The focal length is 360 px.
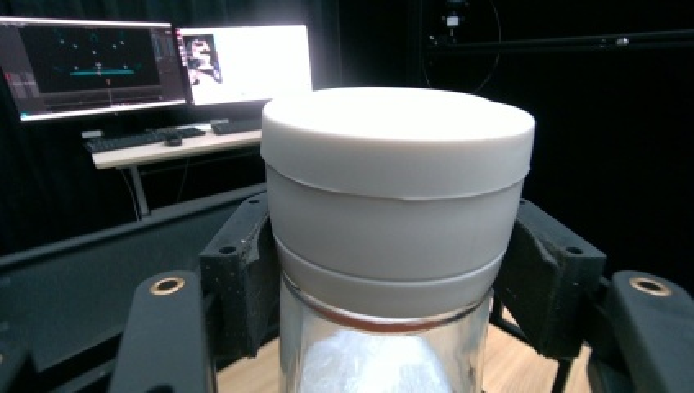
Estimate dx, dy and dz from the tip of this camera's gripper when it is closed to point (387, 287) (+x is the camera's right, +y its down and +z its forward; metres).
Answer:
(-0.002, 0.009, -0.048)

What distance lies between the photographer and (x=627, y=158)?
99.5cm

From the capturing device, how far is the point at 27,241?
1749 mm

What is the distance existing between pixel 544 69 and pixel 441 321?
1276 mm

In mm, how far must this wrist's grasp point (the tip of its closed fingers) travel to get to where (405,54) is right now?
1437

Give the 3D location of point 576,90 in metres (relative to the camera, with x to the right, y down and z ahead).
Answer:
(0.689, -0.318, 1.057)

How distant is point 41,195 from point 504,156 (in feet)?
7.51

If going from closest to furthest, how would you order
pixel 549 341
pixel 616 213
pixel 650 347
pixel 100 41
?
1. pixel 650 347
2. pixel 549 341
3. pixel 616 213
4. pixel 100 41

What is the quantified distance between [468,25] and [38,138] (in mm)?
2008

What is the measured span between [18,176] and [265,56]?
1379 mm

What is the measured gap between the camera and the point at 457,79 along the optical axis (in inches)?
53.10

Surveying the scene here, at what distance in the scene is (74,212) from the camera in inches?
72.55

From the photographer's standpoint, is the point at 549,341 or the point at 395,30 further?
the point at 395,30

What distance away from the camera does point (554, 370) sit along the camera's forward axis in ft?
1.51

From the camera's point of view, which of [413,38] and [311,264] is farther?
[413,38]

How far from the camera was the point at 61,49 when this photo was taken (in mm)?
1612

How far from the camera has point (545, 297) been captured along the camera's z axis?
72 millimetres

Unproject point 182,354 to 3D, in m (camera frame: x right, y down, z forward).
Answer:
(-0.024, 0.023, 0.052)

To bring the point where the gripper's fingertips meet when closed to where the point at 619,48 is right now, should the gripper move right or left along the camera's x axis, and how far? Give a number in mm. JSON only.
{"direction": "right", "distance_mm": 672}

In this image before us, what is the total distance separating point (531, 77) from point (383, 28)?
615 mm

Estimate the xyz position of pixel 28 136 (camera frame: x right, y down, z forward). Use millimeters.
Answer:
(-1514, -287, 1676)

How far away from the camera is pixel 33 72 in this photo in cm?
156.1

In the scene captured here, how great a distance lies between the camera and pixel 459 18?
129.0 centimetres

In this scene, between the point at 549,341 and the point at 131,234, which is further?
the point at 131,234

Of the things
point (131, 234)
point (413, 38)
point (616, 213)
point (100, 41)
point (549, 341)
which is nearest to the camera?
point (549, 341)

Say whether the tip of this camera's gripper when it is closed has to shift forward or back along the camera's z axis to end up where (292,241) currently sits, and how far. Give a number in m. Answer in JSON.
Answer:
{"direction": "back", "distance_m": 0.043}

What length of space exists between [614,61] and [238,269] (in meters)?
1.23
